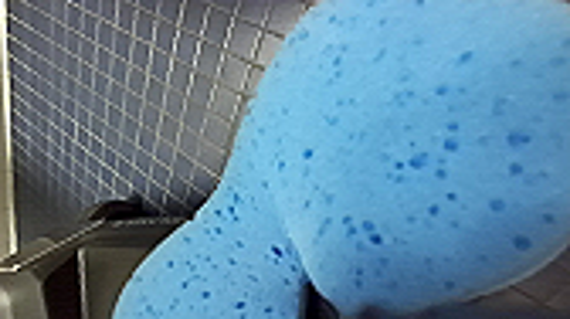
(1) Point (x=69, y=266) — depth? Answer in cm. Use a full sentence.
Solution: The camera sees point (x=69, y=266) at a depth of 39.0 cm.
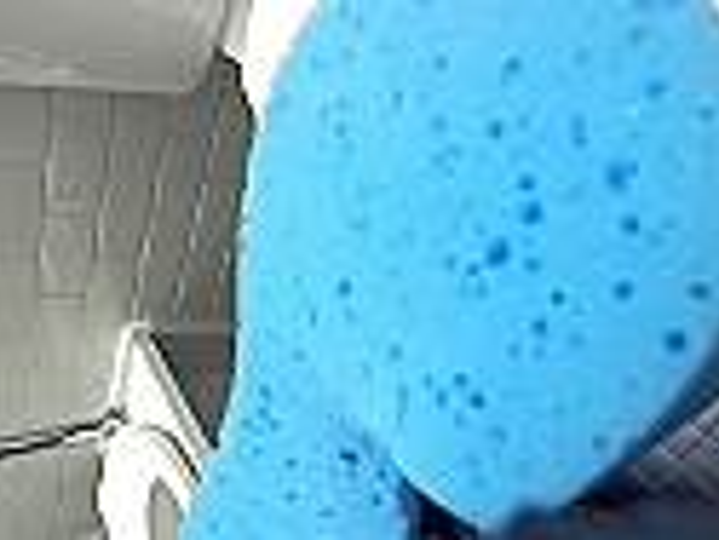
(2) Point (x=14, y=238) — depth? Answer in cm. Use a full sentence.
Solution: The camera sees point (x=14, y=238) at a depth of 77.1 cm.
